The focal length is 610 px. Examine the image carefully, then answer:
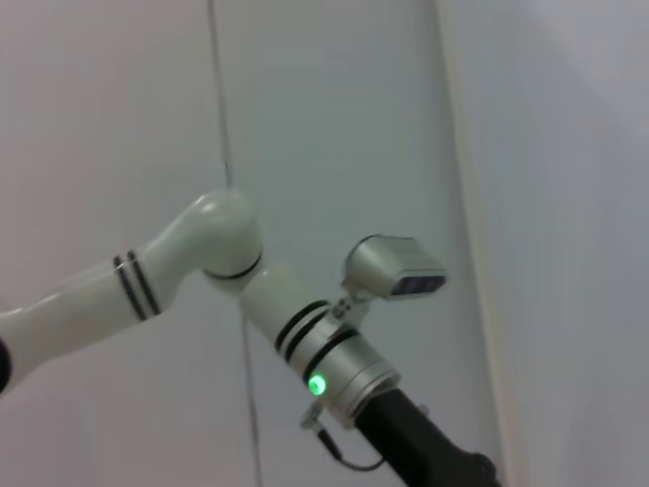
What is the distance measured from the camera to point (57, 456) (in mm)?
704

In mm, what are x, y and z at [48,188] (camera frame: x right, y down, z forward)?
(-340, -68, 743)

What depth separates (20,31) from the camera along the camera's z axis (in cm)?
75.3

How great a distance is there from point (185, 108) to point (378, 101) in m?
0.273

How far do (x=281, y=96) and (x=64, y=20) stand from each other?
283mm

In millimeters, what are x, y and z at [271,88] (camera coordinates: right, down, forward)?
(-82, -213, 840)

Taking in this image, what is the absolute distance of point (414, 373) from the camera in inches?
34.17

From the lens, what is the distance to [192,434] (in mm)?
757

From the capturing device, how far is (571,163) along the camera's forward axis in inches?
27.55

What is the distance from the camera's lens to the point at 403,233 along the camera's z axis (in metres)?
0.879

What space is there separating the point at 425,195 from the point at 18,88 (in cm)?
54.7

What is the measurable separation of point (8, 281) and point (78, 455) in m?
0.216

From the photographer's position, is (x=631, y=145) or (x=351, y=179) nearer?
(x=631, y=145)

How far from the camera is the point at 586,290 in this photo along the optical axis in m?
0.699

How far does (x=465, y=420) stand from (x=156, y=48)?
0.661m

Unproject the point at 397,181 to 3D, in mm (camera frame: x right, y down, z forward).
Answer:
(95, -92, 885)

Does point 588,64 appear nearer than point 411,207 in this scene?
Yes

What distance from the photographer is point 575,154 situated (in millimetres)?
693

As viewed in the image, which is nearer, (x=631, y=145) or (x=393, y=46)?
(x=631, y=145)

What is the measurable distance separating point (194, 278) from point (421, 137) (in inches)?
15.16

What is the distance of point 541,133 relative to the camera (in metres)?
0.742
